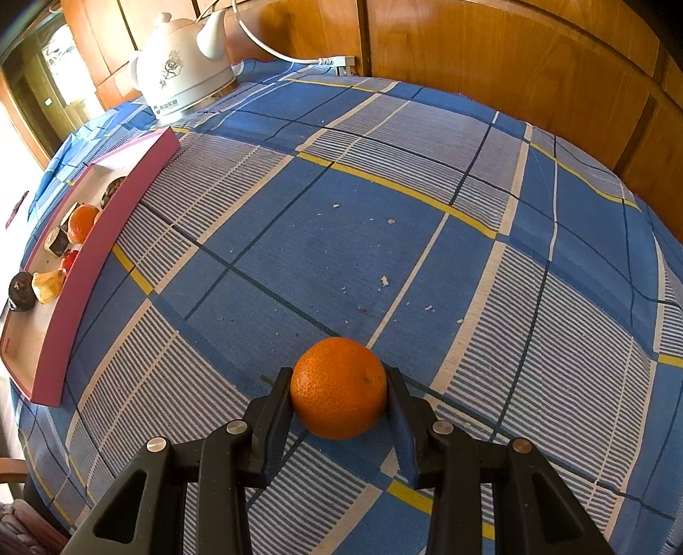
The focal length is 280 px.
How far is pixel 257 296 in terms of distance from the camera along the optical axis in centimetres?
14.8

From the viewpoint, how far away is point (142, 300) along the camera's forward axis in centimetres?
15.2

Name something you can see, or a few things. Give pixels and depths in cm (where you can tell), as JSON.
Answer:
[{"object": "tray", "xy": [77, 281]}, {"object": "cord", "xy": [286, 59]}, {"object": "cloth", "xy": [389, 223], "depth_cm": 16.8}]

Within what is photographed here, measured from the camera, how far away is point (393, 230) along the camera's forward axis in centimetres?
16.5

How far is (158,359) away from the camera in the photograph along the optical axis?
13.0 centimetres

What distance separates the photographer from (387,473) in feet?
0.317

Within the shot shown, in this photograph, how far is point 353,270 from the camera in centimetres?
15.2

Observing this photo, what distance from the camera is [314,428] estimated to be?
0.094 meters

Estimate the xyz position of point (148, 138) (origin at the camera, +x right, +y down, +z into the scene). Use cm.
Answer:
(-22.6, -17.3, 23.6)

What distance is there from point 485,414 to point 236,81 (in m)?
0.523

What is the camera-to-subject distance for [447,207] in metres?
0.172

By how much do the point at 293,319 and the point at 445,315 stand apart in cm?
7.9

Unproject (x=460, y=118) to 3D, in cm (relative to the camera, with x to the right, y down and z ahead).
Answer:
(12.3, -17.1, 23.5)

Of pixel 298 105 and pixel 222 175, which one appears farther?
pixel 298 105

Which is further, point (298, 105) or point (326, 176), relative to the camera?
point (298, 105)

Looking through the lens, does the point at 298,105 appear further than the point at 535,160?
Yes

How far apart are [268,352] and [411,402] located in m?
0.076

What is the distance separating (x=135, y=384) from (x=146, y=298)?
0.060m
